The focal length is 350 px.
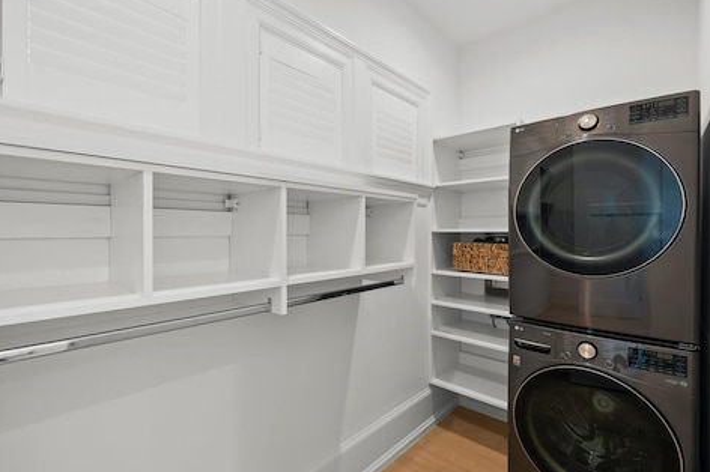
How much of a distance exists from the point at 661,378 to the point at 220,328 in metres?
1.62

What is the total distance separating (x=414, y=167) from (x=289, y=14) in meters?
1.12

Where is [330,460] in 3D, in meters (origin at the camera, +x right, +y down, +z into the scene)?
(-0.12, 1.11, 1.69)

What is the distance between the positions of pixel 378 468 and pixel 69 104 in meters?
2.14

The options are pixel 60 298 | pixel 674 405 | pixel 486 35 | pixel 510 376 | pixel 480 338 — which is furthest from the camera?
pixel 486 35

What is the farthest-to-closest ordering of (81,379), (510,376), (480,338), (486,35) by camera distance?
(486,35) → (480,338) → (510,376) → (81,379)

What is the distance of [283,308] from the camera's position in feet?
3.85

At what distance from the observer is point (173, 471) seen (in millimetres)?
1173

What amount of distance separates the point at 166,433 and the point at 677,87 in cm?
297

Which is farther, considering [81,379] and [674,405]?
[674,405]

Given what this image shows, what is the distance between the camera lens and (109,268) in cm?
105

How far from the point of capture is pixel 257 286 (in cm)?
110

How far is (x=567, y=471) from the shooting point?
4.76ft

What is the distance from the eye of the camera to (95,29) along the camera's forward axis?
3.40 ft

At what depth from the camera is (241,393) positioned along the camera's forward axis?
1371 millimetres

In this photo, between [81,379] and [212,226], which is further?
[212,226]

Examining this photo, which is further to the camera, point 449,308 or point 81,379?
point 449,308

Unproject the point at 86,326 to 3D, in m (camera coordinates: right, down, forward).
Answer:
(-0.76, 0.26, 1.00)

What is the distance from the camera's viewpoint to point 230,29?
4.34 feet

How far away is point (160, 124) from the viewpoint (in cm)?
115

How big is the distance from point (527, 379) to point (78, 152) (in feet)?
5.77

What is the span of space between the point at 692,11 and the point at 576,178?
1.43m

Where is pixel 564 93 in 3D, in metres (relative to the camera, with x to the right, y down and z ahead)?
(1.38, -0.92, 2.34)
